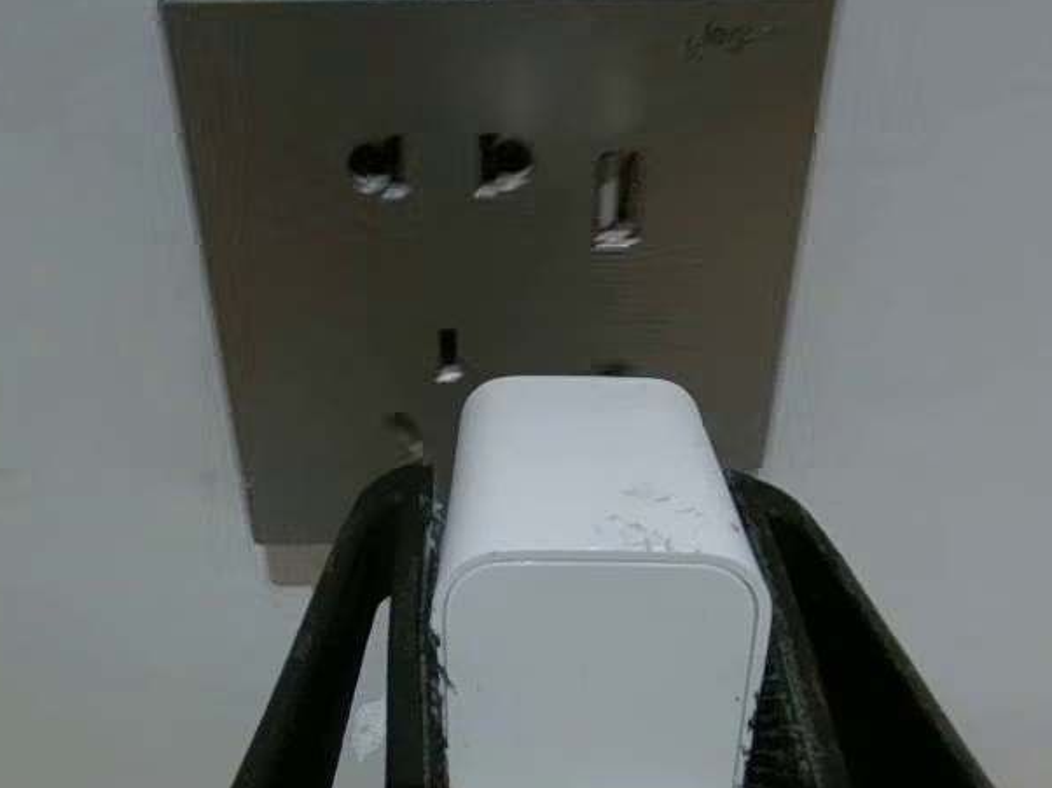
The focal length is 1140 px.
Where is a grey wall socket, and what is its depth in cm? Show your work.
Location: (495, 243)
Endpoints: (206, 286), (796, 265)
Size in the image = √((796 − 206)² + (286 − 265)²) = 590 px
Actual size ≈ 9.3 cm
Distance = focal length × actual size ÷ size in the image = 1140 × 9.3 ÷ 590 = 18.0 cm
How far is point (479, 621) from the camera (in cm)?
9.6
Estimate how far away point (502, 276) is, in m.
0.180
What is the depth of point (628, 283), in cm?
18.0
